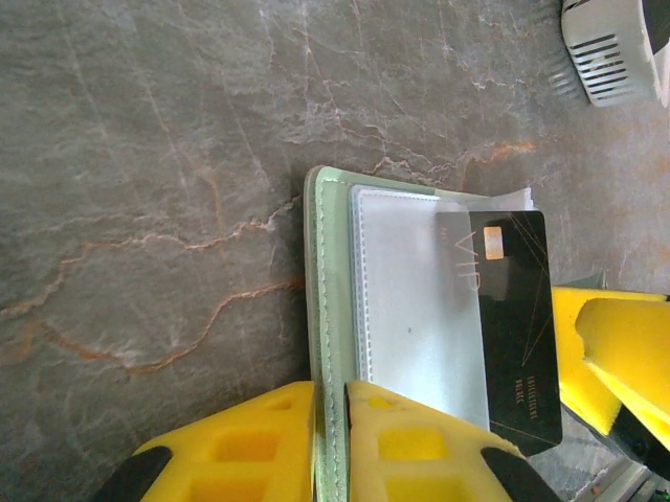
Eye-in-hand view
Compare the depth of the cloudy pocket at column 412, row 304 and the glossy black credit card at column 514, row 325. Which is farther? glossy black credit card
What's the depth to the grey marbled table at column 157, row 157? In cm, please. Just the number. 7.8
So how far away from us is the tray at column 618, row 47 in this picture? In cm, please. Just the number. 24.2
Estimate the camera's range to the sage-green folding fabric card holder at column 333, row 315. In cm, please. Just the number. 9.8
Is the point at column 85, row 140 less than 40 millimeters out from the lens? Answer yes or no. No.
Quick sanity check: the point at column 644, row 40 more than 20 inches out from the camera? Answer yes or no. No.
